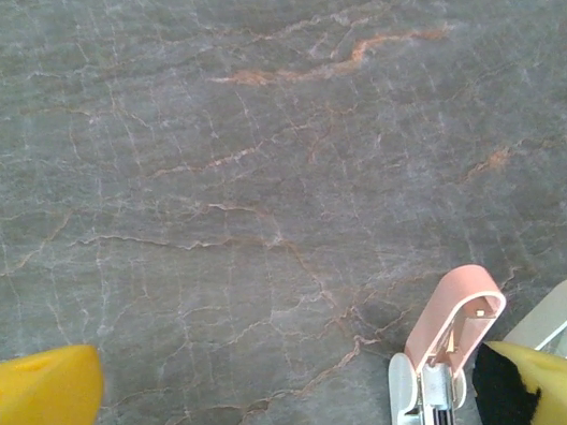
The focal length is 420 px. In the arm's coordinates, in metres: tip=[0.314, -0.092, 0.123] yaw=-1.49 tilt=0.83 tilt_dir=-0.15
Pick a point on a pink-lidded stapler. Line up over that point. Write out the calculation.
Pink-lidded stapler: at (427, 384)
Going straight down, the gripper lands at: (230, 364)
Error right in the image ≈ 0.089 m
Error up in the image ≈ -0.009 m
Image right, in the arm's axes = (cos(yaw), sin(yaw)) = (cos(-1.49), sin(-1.49)) = (0.081, -0.997)
Image up, in the arm's axes = (-sin(yaw), cos(yaw)) = (0.997, 0.081)
Move = error right · image right + error up · image up = 0.089 · (0.081, -0.997) + (-0.009) · (0.997, 0.081) = (-0.002, -0.089) m
New position = tip + move = (0.314, -0.092) + (-0.002, -0.089) = (0.312, -0.181) m
Length of the move = √((-0.002)² + (-0.089)²) = 0.089 m
Already lined up (within 0.02 m)? 0.089 ≥ 0.02, so no
